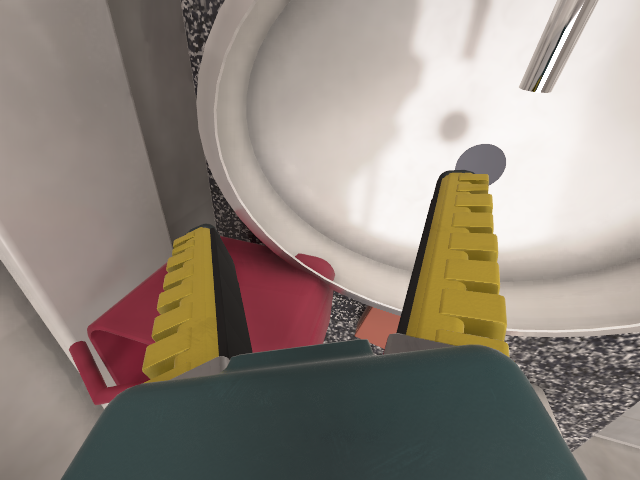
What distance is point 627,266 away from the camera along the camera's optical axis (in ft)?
1.20

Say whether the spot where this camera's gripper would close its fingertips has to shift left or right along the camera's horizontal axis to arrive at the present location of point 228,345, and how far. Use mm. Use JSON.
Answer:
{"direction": "left", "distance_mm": 27}

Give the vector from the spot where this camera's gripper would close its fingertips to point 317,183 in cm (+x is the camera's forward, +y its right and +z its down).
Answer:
(29.3, -0.6, -7.9)

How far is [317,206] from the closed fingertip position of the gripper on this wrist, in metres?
0.32

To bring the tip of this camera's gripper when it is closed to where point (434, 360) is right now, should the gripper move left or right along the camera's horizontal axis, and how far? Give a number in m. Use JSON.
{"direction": "right", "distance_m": 0.016}

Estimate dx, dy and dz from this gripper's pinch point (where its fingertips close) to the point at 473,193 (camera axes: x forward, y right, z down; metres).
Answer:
(-0.037, 0.055, -0.009)

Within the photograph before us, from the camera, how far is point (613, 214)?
0.35 metres

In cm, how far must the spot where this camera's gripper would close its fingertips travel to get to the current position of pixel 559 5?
18.7

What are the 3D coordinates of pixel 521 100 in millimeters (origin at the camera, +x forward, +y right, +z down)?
(316, 228, -158)

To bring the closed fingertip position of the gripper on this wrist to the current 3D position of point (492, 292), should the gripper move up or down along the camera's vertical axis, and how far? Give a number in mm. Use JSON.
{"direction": "down", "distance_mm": 21}

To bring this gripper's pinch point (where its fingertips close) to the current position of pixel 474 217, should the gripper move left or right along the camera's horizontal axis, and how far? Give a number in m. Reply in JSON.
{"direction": "right", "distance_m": 0.047}

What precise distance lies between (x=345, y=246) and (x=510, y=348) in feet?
1.18

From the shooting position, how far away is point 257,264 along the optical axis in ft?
1.29

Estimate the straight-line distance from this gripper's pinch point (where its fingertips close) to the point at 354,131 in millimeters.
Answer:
281

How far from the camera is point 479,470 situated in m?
0.03

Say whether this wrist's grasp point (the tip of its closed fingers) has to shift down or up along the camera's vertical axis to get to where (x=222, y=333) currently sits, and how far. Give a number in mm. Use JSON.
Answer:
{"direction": "down", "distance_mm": 35}

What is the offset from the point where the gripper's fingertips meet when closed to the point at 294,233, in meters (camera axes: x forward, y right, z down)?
(0.299, -0.042, -0.002)

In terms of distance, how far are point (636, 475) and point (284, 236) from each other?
251.9 cm

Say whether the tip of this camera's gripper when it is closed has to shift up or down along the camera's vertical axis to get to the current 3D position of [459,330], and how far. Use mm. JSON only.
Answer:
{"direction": "down", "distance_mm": 28}

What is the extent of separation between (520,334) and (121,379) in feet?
1.67
